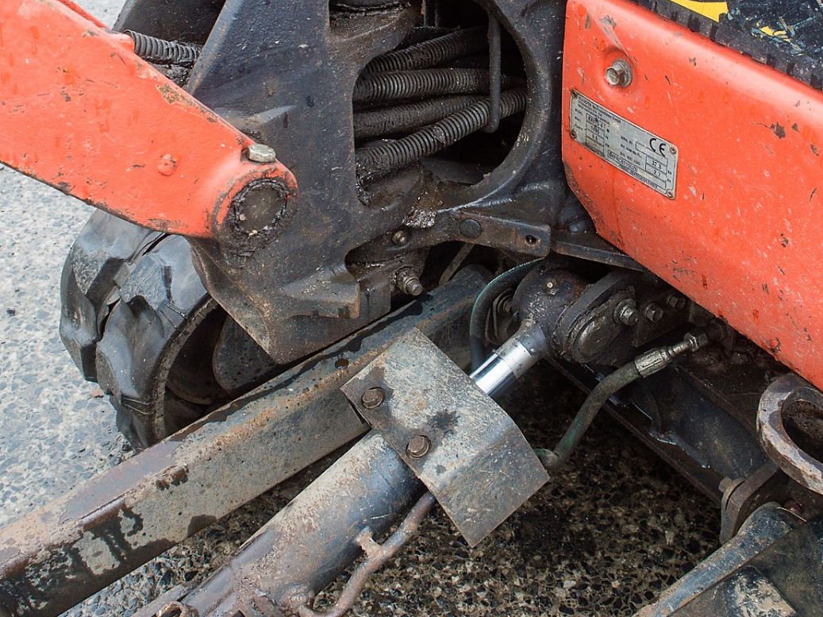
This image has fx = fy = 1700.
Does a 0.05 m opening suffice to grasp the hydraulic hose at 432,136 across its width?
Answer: yes
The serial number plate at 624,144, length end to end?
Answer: Around 0.12 m long.
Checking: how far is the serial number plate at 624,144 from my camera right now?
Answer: Close to 1.59 m.
